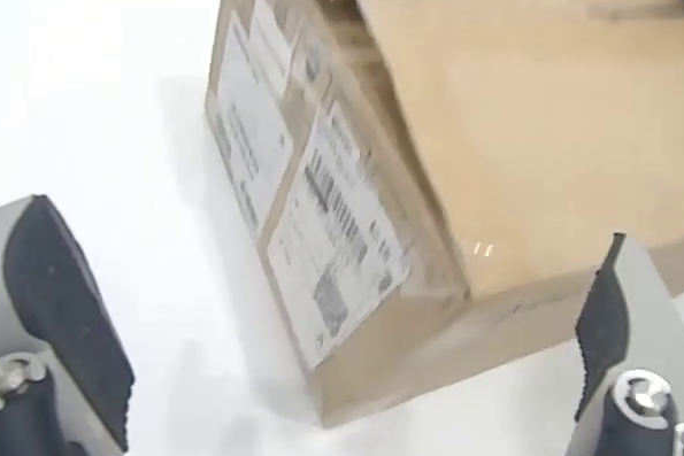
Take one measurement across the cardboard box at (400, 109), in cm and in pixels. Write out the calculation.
Real span ≈ 27.8 cm
Endpoints: (231, 175), (678, 2)
Span in the image = √((678 - 231)² + (175 - 2)²) = 479 px
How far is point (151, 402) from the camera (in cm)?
27.2
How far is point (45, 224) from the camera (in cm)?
9.9
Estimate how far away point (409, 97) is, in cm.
19.6
